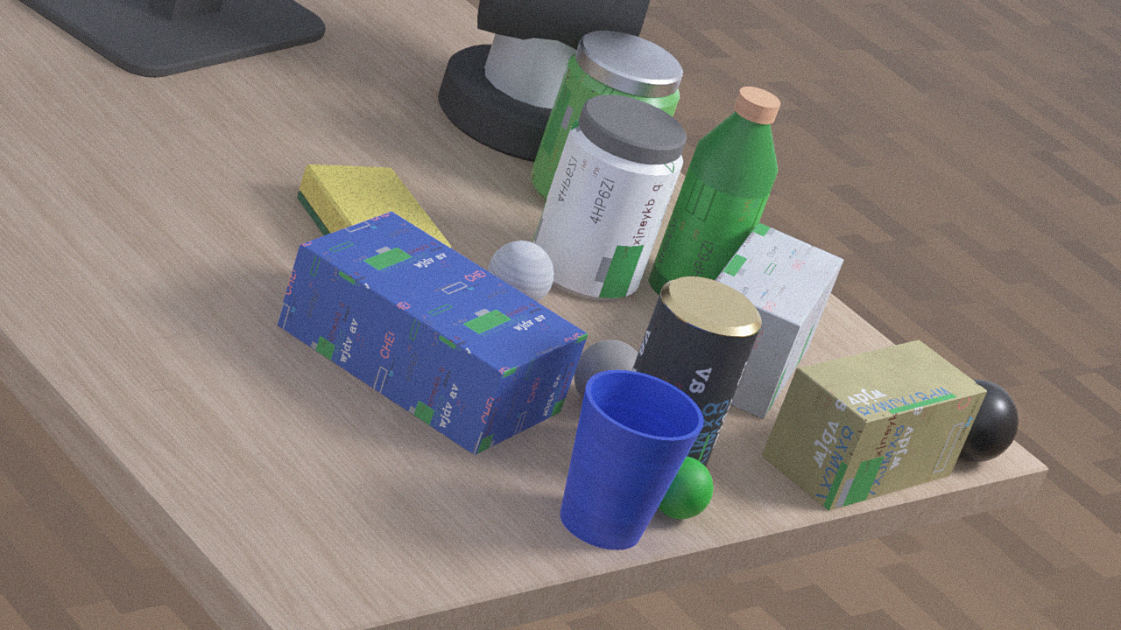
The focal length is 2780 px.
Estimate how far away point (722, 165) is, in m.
1.934
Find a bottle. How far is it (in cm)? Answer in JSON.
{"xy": [721, 192], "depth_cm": 194.1}
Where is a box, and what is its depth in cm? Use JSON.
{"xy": [431, 331], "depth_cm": 172.3}
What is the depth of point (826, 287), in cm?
191.0
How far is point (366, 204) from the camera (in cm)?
191.5
